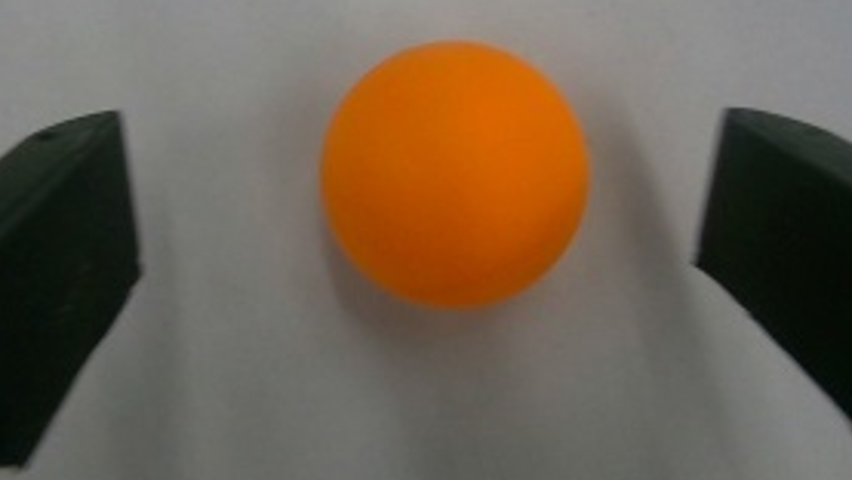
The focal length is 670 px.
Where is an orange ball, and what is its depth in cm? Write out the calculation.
Pixel: (456, 170)
Edge pixels: (321, 175), (589, 175)
Apparent size = 589 - 321 = 268 px
Physical size: about 3.8 cm
Distance = focal length * physical size / apparent size = 670 * 3.8 / 268 = 9.5 cm
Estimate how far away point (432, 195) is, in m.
0.089
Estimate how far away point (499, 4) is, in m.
0.125
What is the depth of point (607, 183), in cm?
12.0
